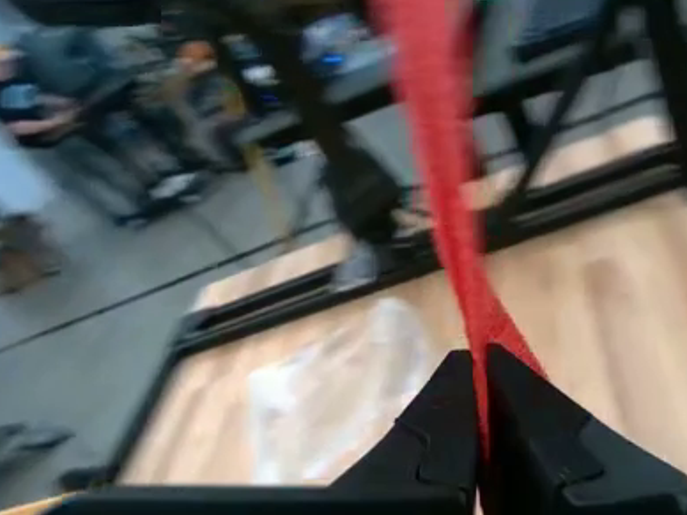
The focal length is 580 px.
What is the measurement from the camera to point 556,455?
0.06 metres

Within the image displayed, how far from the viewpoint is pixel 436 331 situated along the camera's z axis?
626 millimetres

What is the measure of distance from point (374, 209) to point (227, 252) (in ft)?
9.66

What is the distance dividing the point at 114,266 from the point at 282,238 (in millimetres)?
1633

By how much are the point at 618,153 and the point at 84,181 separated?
14.761 feet

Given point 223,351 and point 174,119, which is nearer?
point 223,351

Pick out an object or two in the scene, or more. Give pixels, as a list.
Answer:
- flat red strip (434, 133)

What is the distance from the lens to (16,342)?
411.6 cm

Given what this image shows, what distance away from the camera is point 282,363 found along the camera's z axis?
0.72 metres

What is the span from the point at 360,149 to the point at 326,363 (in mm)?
250

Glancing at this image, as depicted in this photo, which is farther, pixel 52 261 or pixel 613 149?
pixel 52 261

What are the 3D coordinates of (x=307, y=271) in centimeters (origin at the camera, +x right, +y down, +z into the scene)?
(-5.2, 2.2, 88.8)

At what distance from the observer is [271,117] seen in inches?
46.75

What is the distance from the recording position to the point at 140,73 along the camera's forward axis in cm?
438.5

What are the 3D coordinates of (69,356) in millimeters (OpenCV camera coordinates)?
(-1536, 568, 3455)

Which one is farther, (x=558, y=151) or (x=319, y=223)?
(x=319, y=223)

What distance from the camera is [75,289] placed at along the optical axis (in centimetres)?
437.3

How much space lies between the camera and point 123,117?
14.610ft
